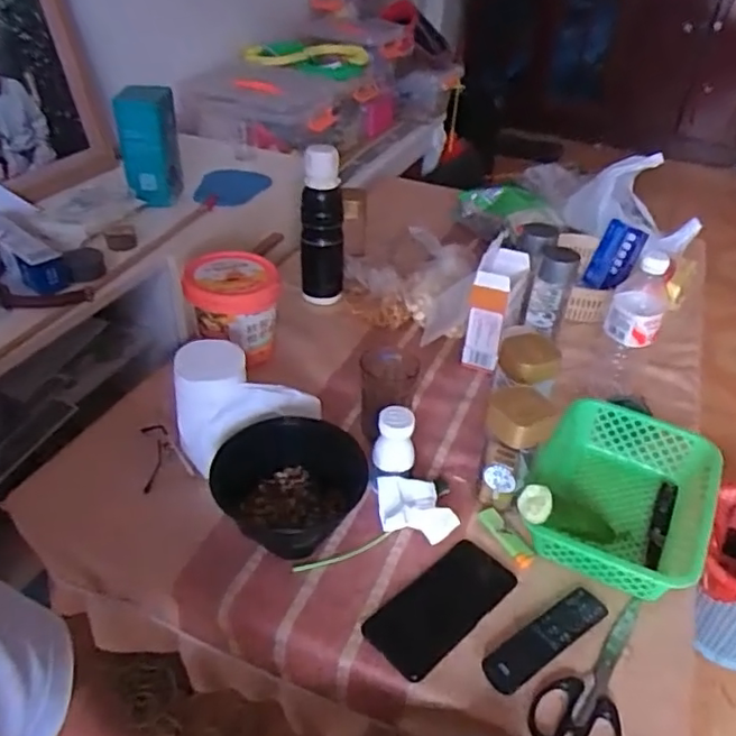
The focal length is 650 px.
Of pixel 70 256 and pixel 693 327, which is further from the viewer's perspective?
pixel 693 327

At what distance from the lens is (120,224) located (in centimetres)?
103.7

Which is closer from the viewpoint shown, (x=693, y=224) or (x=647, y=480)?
(x=647, y=480)

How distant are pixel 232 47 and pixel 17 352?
3.762 ft

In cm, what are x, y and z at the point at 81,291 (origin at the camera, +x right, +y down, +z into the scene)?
(-38.7, -10.4, 88.1)

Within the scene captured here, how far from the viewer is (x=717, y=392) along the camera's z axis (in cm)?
169.1

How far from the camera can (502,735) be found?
1.881 ft

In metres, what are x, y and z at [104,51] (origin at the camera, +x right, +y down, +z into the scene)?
(-0.568, -0.684, 1.408)

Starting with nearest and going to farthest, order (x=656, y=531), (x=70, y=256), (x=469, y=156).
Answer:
(x=656, y=531)
(x=70, y=256)
(x=469, y=156)

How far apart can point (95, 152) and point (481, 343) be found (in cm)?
84.0

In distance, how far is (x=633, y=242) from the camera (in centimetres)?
111.8

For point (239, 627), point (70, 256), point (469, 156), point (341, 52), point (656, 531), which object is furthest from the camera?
point (469, 156)

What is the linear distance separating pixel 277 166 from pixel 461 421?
0.719 meters

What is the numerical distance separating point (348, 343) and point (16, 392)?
47.7cm

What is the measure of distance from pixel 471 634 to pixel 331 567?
156mm

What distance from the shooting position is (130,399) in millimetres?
868

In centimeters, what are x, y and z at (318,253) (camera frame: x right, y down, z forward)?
(-8.0, -18.4, 104.2)

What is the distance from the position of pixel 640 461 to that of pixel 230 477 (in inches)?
19.95

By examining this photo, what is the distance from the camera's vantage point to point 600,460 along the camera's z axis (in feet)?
2.678

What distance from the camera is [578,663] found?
0.608 metres

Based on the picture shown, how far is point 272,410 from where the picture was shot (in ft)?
2.591

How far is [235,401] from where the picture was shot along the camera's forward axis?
2.456ft

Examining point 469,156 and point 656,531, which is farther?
point 469,156
